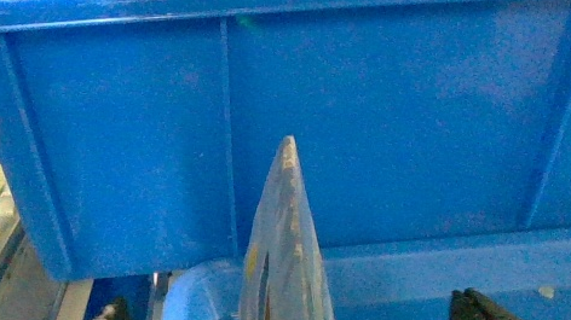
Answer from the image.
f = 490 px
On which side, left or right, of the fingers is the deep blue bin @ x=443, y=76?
right
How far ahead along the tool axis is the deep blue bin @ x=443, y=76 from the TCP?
about 174 millimeters
